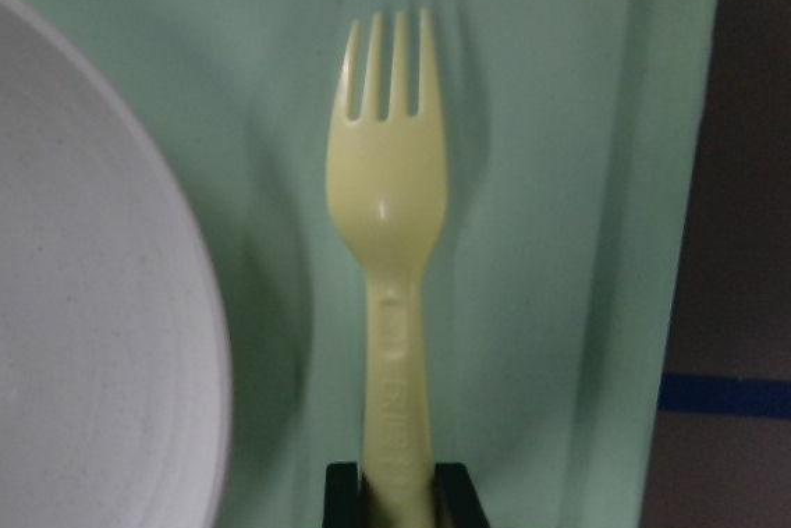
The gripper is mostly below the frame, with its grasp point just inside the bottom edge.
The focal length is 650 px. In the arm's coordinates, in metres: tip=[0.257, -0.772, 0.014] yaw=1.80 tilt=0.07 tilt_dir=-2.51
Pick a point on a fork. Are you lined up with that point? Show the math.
Fork: pixel (387, 213)
Spot straight below the gripper: (396, 505)
Gap right in the picture ≈ -0.001 m
Gap up in the picture ≈ 0.072 m
Picture right, in the arm's axes = (cos(yaw), sin(yaw)) = (cos(1.80), sin(1.80)) = (-0.227, 0.974)
Picture up, in the arm's axes = (-sin(yaw), cos(yaw)) = (-0.974, -0.227)
Move = gap right · picture right + gap up · picture up = -0.001 · (-0.227, 0.974) + 0.072 · (-0.974, -0.227) = (-0.070, -0.017) m
Target = tip + move = (0.257, -0.772) + (-0.070, -0.017) = (0.187, -0.789) m
Length of the move = √((-0.070)² + (-0.017)²) = 0.072 m
Lined up (within 0.02 m)? 0.072 ≥ 0.02, so no
